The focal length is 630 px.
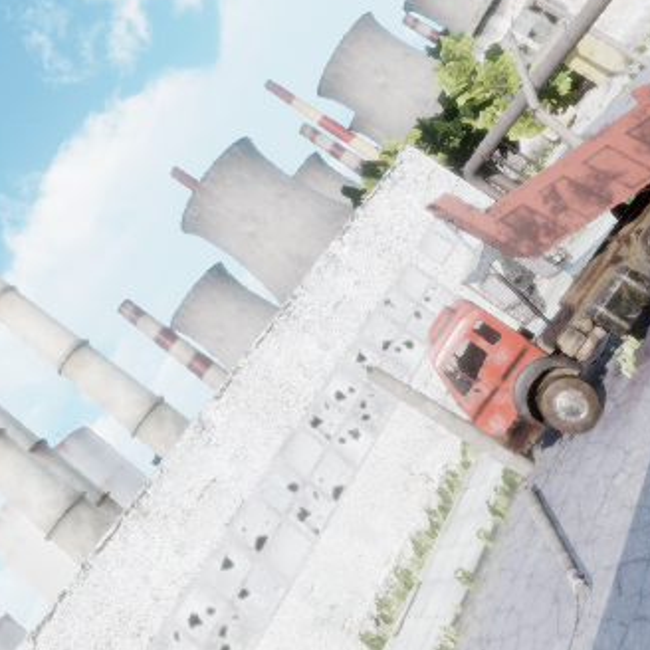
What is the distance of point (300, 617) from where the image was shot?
787 inches

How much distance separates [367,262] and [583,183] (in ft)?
36.7

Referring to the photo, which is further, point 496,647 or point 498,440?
point 498,440

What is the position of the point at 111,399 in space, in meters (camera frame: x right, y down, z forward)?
(-13.20, 4.32, 39.30)

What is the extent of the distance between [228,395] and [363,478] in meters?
5.15

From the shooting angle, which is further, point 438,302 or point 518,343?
point 438,302

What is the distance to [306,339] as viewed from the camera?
75.7 feet

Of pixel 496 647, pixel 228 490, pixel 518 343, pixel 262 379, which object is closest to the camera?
pixel 496 647

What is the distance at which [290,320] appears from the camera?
914 inches

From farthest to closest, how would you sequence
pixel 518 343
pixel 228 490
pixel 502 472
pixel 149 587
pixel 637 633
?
pixel 228 490
pixel 149 587
pixel 502 472
pixel 518 343
pixel 637 633

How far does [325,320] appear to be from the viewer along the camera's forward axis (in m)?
23.6

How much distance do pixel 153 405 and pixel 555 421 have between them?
28857 mm

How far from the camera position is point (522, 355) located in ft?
50.3

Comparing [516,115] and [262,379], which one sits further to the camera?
[516,115]

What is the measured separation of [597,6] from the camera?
773 inches

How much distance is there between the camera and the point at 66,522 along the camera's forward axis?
36.2 meters

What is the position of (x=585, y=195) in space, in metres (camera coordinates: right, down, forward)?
(5.90, -3.05, 14.64)

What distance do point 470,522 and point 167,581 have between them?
8.74m

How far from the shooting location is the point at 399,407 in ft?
75.8

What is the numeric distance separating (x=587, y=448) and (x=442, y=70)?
2073cm

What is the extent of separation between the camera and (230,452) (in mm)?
21039

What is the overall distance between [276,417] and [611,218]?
14.3 m

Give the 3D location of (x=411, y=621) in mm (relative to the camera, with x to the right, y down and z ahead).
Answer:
(2164, 7591, 18483)
